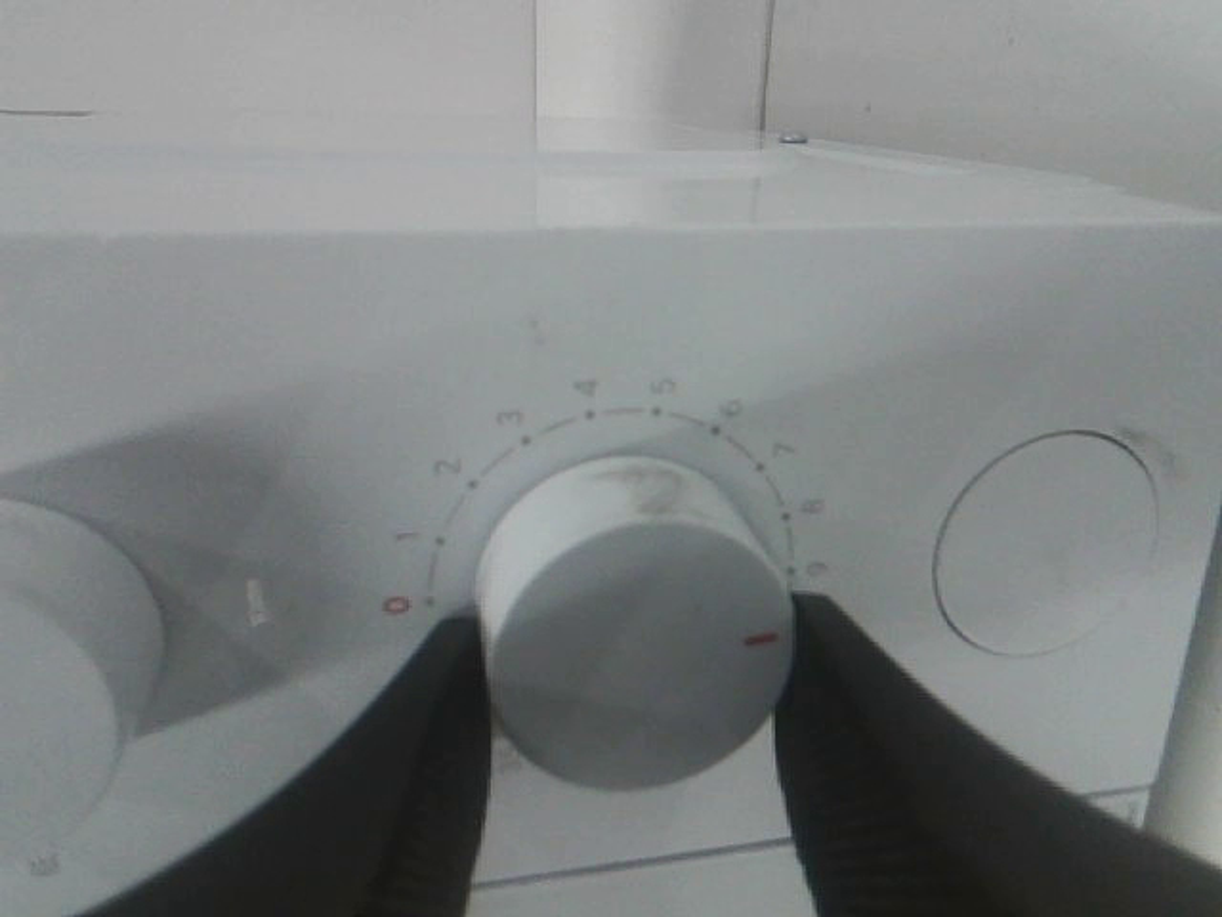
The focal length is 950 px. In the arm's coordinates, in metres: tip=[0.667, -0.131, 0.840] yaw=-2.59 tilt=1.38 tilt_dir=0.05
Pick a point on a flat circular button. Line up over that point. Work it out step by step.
Flat circular button: at (1043, 543)
Spot straight below the gripper: (651, 747)
Error right in the picture ~ -0.001 m
Error up in the picture ~ 0.025 m
Picture right, in the arm's axes = (cos(yaw), sin(yaw)) = (cos(-2.59), sin(-2.59)) = (-0.852, -0.524)
Picture up, in the arm's axes = (-sin(yaw), cos(yaw)) = (0.524, -0.852)
Move = error right * picture right + error up * picture up = -0.001 * (-0.852, -0.524) + 0.025 * (0.524, -0.852) = (0.014, -0.021) m
New position = tip + move = (0.667, -0.131) + (0.014, -0.021) = (0.681, -0.152) m
Distance to move = sqrt(0.014**2 + (-0.021)**2) = 0.025 m
Already lined up (within 0.02 m)? 0.025 >= 0.02, so no
